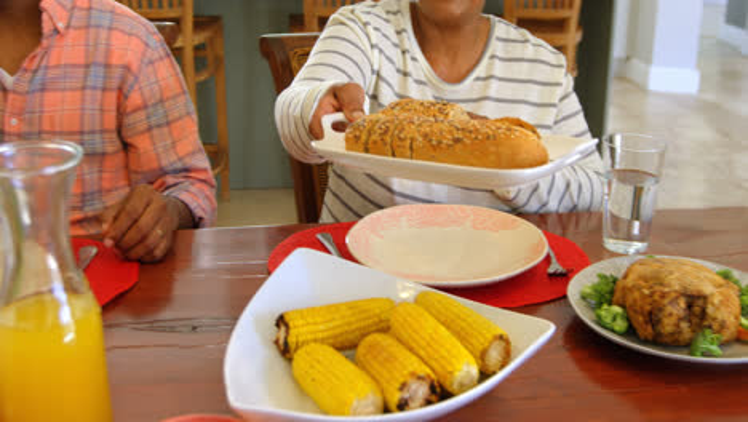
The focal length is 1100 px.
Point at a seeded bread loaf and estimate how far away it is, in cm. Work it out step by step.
Position in the image: (446, 136)
Edges: (349, 127), (545, 149)
Span in the image = √((545 - 349)² + (149 - 127)²) = 197 px
Actual span ≈ 22.8 cm
Distance from the camera = focal length · actual span / span in the image = 1100 · 22.8 / 197 = 127.3 cm
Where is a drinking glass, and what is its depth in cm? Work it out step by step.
Position in the image: (630, 189)
Edges: (624, 253), (635, 135)
Span in the image = √((635 - 624)² + (253 - 135)²) = 119 px
Actual span ≈ 15.1 cm
Distance from the camera = focal length · actual span / span in the image = 1100 · 15.1 / 119 = 139.6 cm
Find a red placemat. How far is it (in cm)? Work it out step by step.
Position in the image: (491, 293)
Edges: (280, 245), (568, 280)
Span in the image = √((568 - 280)² + (280 - 245)²) = 290 px
Actual span ≈ 33.4 cm
Distance from the camera = focal length · actual span / span in the image = 1100 · 33.4 / 290 = 126.7 cm
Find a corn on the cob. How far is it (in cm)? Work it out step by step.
Position in the image: (331, 325)
Edges: (275, 336), (393, 306)
Span in the image = √((393 - 275)² + (336 - 306)²) = 122 px
Actual span ≈ 11.9 cm
Distance from the camera = focal length · actual span / span in the image = 1100 · 11.9 / 122 = 107.3 cm
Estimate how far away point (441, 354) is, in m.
1.014
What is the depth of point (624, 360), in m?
1.117
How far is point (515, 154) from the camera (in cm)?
120.5
